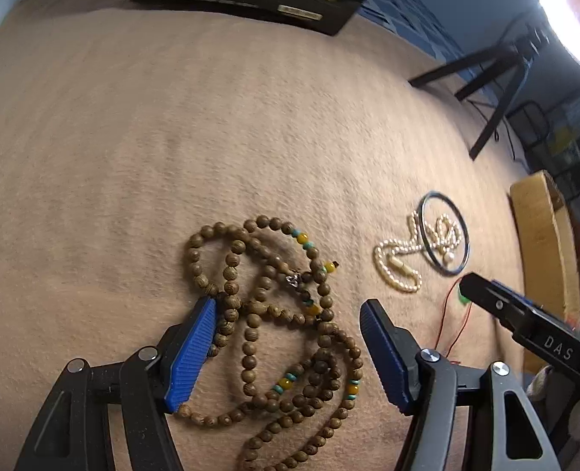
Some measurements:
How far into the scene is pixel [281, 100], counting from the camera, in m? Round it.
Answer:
The depth is 0.17 metres.
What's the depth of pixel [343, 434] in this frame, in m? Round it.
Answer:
Somewhere near 0.11 metres.
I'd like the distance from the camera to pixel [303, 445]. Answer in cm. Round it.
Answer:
About 11 centimetres.
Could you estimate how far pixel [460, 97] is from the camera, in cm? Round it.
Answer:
Estimated at 31 centimetres.
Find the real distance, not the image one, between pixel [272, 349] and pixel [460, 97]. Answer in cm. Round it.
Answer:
43 centimetres
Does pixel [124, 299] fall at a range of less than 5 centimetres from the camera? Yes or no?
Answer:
No.
